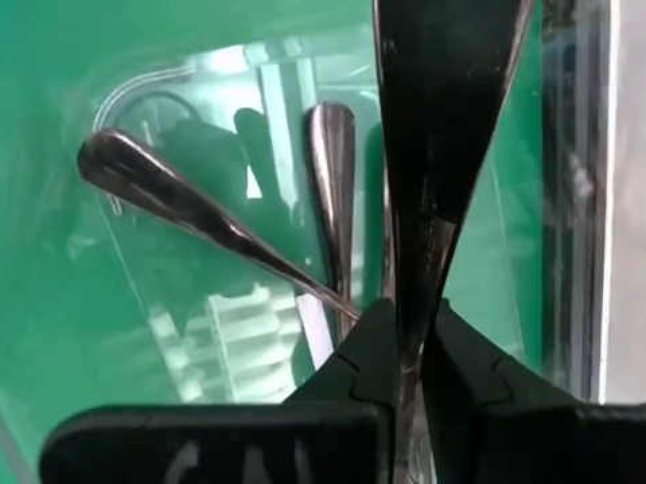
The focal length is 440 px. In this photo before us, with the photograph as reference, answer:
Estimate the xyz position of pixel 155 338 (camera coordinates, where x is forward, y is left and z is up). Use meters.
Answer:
(0.165, 0.061, -0.035)

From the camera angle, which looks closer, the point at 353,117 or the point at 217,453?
the point at 217,453

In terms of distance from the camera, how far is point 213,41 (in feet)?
0.499

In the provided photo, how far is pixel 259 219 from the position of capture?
163 mm

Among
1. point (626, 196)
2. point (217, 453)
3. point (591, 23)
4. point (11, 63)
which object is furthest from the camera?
point (626, 196)

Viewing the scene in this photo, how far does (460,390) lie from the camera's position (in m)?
0.068

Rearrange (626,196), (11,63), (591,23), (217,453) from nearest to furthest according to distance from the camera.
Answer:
(217,453)
(11,63)
(591,23)
(626,196)

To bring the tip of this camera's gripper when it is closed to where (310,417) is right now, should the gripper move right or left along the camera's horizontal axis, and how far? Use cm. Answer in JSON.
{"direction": "left", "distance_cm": 2.2}

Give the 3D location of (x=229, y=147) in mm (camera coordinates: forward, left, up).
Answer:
(157, 32, 33)

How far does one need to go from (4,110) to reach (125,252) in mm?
54

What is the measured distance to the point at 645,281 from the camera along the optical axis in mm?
221

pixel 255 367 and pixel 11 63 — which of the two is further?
pixel 255 367

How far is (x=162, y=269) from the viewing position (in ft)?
0.530

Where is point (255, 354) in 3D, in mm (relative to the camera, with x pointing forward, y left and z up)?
(175, 26, -44)

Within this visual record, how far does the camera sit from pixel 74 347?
0.159 metres

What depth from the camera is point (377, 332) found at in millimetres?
82

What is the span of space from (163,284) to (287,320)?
4.8 cm

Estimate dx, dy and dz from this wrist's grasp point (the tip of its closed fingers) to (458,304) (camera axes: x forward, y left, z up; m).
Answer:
(0.086, -0.040, -0.010)

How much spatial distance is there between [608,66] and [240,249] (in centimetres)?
16.8

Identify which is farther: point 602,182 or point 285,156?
point 602,182

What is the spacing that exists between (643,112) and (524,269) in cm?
10.0

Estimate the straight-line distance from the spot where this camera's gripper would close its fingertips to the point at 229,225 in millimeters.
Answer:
76

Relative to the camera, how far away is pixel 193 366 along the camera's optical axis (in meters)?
0.170

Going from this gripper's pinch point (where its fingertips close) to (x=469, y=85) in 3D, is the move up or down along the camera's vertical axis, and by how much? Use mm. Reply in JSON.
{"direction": "up", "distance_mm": 39}

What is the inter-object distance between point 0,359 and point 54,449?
0.479 feet

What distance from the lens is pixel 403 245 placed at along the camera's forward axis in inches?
2.59

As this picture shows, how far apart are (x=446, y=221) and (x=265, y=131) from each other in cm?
10.9
